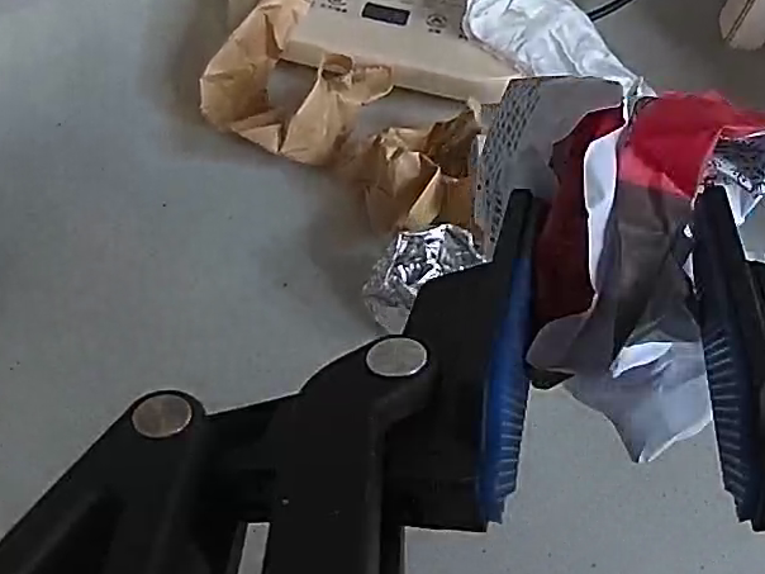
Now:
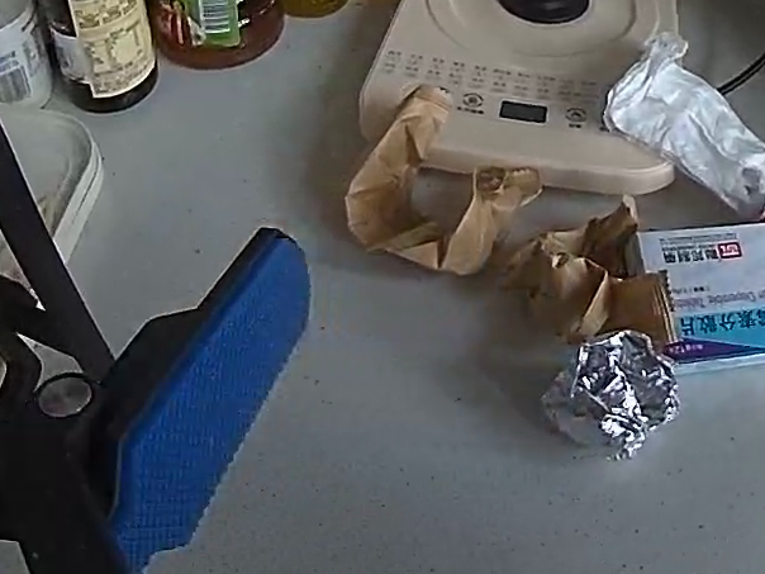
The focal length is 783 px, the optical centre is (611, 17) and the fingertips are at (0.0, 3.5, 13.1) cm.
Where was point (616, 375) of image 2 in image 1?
[431, 267]
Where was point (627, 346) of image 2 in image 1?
[448, 240]
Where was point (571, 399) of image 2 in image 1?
[386, 289]
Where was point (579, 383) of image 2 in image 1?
[394, 272]
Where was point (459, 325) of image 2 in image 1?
[295, 213]
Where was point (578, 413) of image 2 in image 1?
[391, 304]
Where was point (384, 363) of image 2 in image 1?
[217, 243]
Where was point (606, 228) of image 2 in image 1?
[450, 131]
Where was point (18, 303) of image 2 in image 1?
out of view
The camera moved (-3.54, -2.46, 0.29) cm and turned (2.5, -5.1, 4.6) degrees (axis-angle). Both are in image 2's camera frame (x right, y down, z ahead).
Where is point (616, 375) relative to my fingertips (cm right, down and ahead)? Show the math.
Match in image 1: (431, 267)
Lens distortion: too large to triangulate
Depth: about 26.8 cm
Right of the camera: about 0.2 cm
Down from the camera: about 13.3 cm
Offset = (right, down, depth) - fingertips = (0.2, 13.3, 26.8) - (0.0, 3.5, 13.1) = (0.2, 9.8, 13.7) cm
Between the fingers? no
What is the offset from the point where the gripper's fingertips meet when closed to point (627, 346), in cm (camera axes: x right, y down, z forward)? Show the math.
Match in image 1: (448, 240)
Lens distortion: too large to triangulate
Depth: about 28.2 cm
Right of the camera: about 0.6 cm
Down from the camera: about 12.7 cm
Offset = (right, down, depth) - fingertips = (0.6, 12.7, 28.2) - (0.0, 3.5, 13.1) = (0.6, 9.2, 15.1) cm
Between the fingers? no
